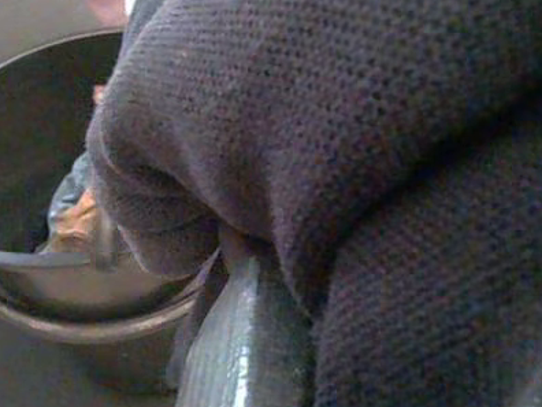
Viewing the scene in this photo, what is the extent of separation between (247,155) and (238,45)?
0.012 metres

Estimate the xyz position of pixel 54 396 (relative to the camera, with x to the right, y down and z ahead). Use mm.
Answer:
(-215, 192, 578)

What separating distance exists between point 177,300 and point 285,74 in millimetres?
391

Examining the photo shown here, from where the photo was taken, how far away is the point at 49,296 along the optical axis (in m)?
0.414

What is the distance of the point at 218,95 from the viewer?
62mm

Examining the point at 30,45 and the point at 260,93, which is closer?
the point at 260,93

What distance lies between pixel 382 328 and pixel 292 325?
1.3 centimetres

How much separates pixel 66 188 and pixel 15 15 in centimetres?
19.4

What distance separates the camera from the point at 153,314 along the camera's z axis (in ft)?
1.421

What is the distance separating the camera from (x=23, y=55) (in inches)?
22.53

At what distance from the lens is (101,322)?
44.3 cm

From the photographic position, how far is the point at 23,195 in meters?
0.619

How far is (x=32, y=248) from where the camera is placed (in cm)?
62.4

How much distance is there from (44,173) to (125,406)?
0.267 metres

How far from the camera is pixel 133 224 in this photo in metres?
0.120

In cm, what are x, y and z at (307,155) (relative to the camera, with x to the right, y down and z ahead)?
(0.4, -0.5, 5.7)

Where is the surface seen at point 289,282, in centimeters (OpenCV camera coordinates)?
(0.2, 0.9, 6.1)

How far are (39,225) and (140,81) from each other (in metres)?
0.617

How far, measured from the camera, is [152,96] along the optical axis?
71 mm
